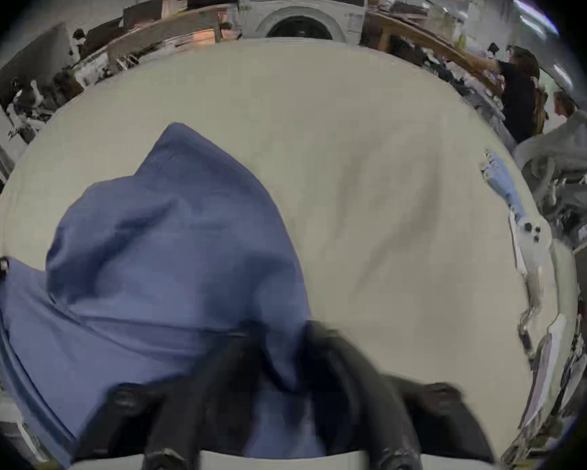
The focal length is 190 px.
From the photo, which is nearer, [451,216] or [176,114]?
[451,216]

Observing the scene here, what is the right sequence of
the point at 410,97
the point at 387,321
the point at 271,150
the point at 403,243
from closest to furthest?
the point at 387,321 → the point at 403,243 → the point at 271,150 → the point at 410,97

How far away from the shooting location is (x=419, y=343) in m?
0.10

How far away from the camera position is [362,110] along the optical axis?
0.20m

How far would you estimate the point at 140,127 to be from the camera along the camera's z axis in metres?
0.17

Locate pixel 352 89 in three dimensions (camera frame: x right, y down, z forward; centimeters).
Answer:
(9.1, -21.7, 23.0)

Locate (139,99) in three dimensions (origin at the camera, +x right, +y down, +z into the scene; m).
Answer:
(-0.273, -0.250, 0.217)

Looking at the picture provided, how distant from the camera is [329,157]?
155 millimetres

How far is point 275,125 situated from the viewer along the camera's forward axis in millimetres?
172

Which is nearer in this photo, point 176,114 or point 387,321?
point 387,321

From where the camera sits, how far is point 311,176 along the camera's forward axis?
0.14 metres

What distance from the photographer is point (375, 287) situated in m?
0.11

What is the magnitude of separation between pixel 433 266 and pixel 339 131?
0.15 m

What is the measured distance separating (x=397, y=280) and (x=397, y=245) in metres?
0.03

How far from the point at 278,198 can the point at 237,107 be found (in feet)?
0.47

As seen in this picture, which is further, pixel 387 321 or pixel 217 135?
pixel 217 135

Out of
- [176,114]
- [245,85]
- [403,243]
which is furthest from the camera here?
[245,85]

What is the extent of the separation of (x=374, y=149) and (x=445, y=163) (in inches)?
4.08

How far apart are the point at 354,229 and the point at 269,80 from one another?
0.26 meters

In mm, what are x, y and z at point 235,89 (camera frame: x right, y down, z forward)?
(-76, -199, 209)

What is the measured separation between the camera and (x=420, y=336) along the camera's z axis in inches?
3.97

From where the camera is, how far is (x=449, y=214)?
0.14 m

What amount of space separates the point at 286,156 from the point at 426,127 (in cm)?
22.6
